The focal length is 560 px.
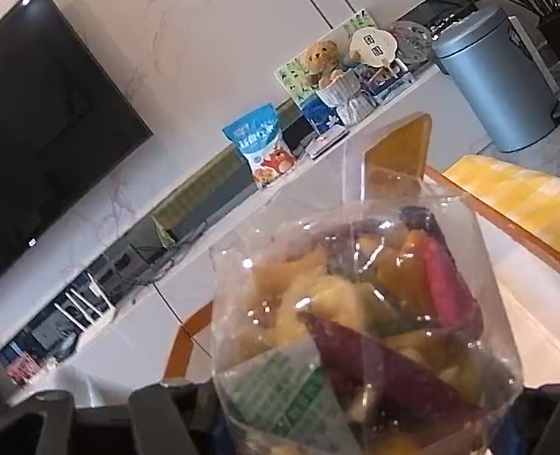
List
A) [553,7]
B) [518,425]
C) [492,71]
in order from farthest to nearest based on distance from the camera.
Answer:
[553,7] > [492,71] > [518,425]

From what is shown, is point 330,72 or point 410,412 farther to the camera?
point 330,72

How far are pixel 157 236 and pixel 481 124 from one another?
1175 mm

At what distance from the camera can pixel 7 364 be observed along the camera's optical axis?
2154mm

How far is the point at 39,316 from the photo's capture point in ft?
6.837

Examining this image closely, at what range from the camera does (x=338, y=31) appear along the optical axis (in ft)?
6.065

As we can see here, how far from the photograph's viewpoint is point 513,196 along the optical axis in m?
0.471

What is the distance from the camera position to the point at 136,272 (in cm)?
203.0

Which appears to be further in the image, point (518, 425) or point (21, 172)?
point (21, 172)

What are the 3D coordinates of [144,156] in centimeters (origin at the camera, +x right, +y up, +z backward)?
(-47.8, 24.3, -195.3)

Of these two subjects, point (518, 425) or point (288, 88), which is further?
point (288, 88)

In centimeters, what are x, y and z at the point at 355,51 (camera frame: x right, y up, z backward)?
(23.7, 57.8, -180.0)

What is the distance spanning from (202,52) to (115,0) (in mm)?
370

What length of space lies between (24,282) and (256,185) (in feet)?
3.220

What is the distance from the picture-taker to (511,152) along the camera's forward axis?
5.125 ft

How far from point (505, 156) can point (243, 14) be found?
984mm

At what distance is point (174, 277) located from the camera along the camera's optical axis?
1.798 metres

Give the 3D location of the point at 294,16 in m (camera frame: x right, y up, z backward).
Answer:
(0.035, 0.716, -1.855)

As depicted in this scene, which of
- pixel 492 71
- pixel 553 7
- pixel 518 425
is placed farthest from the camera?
pixel 553 7

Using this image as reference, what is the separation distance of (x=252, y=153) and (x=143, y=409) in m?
1.846

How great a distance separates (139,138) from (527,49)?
49.32 inches

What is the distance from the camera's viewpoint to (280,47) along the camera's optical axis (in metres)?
1.880

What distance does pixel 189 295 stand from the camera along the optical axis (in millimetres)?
1812
